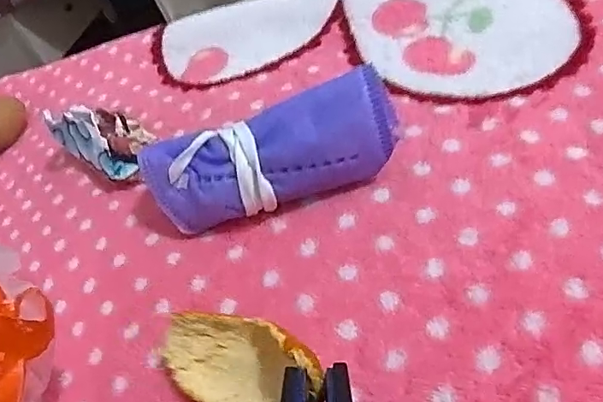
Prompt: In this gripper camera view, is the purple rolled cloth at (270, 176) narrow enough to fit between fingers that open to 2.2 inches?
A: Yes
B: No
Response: A: Yes

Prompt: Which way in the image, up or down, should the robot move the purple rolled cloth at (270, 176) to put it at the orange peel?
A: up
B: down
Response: B: down

